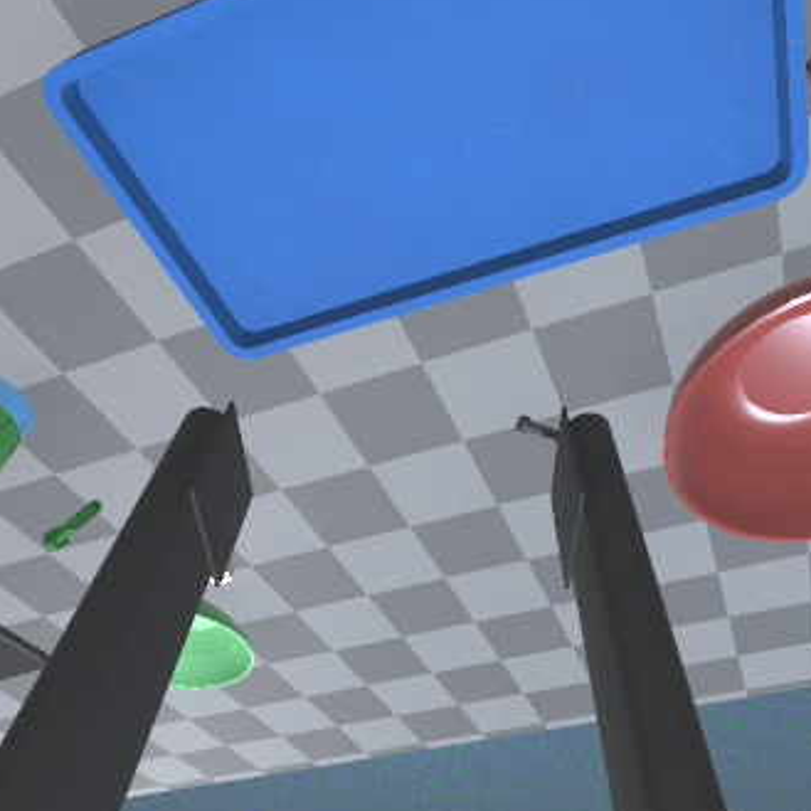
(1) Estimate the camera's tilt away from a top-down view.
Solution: Roughly 41°
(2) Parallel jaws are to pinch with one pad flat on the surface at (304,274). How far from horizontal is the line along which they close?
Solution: Roughly 90°
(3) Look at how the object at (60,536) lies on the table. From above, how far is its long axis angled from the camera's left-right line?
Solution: Roughly 45°
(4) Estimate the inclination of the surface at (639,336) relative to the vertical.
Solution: Roughly 90°
